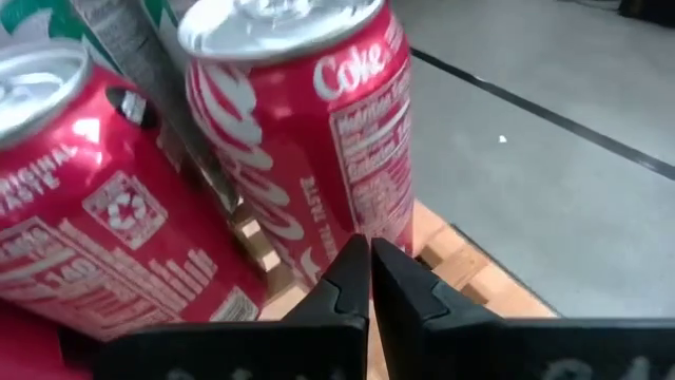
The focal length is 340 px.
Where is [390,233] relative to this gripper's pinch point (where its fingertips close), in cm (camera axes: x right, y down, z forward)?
(0.6, -0.3, 1.4)

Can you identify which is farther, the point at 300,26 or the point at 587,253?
the point at 587,253

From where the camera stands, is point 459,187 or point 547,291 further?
point 459,187

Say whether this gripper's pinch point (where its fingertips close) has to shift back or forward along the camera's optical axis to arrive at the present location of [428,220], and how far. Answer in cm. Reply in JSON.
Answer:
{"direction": "forward", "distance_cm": 7.5}

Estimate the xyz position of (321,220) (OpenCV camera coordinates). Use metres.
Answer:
(-0.007, 0.009, 0.103)

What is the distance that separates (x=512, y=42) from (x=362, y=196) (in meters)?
2.473

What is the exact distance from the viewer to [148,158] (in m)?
0.089

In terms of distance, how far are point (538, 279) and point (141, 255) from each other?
1296mm

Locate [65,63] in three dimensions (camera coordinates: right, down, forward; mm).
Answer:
(-73, -33, 88)

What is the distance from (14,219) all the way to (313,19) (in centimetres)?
7.8

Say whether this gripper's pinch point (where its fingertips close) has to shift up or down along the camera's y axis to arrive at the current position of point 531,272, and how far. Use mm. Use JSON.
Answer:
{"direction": "down", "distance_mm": 266}

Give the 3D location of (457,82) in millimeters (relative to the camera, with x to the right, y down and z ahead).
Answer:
(650, -613, 1951)

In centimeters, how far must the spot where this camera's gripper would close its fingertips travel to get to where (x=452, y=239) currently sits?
8.0

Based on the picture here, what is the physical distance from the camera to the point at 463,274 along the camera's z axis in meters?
0.161

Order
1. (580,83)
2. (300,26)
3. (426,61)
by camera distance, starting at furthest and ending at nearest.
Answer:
(426,61) > (580,83) > (300,26)

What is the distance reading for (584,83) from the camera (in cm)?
176.9

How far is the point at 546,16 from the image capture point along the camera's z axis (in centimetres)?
226.8

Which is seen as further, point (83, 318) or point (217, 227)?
point (217, 227)

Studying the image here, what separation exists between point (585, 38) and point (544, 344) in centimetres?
263.4

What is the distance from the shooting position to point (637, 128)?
1.511 m

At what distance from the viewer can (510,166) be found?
148.6 centimetres

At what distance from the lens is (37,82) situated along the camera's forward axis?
8.3 centimetres

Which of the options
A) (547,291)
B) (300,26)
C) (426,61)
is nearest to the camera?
(300,26)

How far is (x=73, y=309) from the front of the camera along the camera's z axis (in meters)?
0.093

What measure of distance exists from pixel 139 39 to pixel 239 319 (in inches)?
4.59

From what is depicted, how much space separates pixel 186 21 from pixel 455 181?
149.3 cm

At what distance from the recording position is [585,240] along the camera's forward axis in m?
1.203
